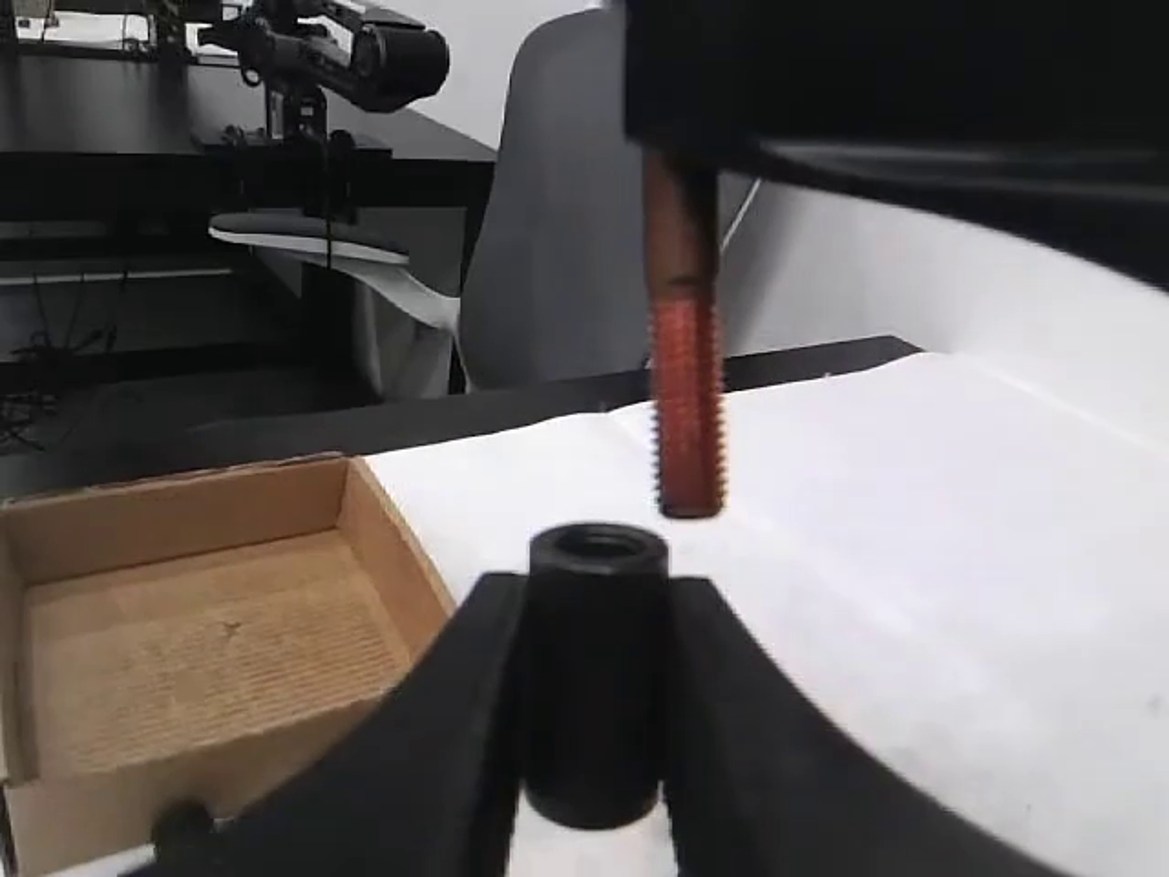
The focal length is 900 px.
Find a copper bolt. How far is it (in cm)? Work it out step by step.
Location: (689, 430)
Edges: (679, 164), (690, 518)
Size in the image = √((690 - 679)² + (518 - 164)²) = 354 px
True size ≈ 4.0 cm
Depth = focal length · true size / size in the image = 900 · 4.0 / 354 = 10.2 cm
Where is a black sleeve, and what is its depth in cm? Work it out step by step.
Location: (594, 702)
Edges: (595, 523), (595, 830)
Size in the image = 830 - 523 = 307 px
True size ≈ 3.6 cm
Depth = focal length · true size / size in the image = 900 · 3.6 / 307 = 10.6 cm
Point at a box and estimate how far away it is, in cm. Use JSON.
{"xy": [393, 550], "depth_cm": 39.6}
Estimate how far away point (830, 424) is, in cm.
65.5
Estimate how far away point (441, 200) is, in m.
1.36
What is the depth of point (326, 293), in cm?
218.2
